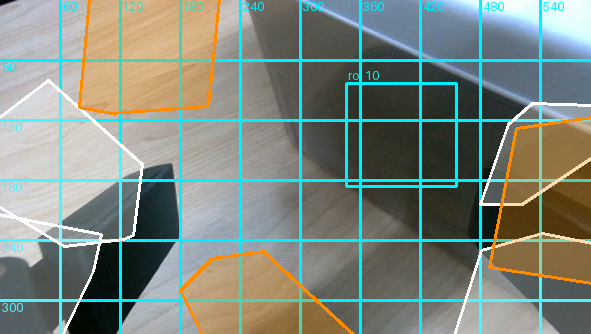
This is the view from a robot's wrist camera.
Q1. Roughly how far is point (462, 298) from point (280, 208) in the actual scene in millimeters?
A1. 104 millimeters

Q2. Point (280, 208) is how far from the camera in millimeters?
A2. 178 millimeters

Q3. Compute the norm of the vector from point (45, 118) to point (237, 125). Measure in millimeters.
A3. 148 millimeters

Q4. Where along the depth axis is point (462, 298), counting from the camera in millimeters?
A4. 148 millimeters

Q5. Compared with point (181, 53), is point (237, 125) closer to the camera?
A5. Yep

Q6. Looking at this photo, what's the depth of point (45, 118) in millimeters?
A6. 224 millimeters

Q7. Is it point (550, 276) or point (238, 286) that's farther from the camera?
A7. Point (238, 286)

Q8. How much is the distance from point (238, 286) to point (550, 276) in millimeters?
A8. 130 millimeters

